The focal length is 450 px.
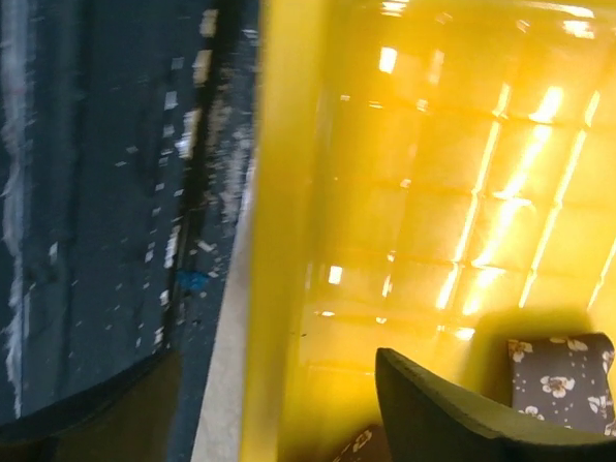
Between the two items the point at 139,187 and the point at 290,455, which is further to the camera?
the point at 290,455

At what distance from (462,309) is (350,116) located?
0.090m

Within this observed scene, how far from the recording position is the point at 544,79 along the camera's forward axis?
15.1 cm

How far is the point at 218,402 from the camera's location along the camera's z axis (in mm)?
207

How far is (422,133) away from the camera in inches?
6.24

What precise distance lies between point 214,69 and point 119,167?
0.050 metres

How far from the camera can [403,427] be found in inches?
4.43

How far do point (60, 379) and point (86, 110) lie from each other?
0.413 feet

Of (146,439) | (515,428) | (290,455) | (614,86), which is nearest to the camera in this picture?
(515,428)

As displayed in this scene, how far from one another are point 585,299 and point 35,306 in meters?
0.225

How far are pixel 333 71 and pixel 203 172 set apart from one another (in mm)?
58

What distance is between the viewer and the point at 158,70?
0.150 m

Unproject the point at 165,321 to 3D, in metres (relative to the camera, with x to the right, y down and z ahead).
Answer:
(-0.062, 0.039, 0.190)

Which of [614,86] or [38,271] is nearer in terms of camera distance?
[614,86]

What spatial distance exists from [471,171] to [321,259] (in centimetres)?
6.4

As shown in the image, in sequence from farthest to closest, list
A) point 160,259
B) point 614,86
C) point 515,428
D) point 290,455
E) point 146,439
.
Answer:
point 290,455 > point 160,259 > point 614,86 > point 146,439 > point 515,428

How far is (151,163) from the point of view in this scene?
0.161 m

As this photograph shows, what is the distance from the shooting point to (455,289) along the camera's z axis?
0.181 m

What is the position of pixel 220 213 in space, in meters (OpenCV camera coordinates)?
(-0.034, -0.007, 0.171)

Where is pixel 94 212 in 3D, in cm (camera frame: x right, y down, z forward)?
(-8.3, -0.7, 16.9)

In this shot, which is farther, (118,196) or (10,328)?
(10,328)

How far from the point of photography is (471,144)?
0.159 metres

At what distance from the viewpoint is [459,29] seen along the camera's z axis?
5.74 inches
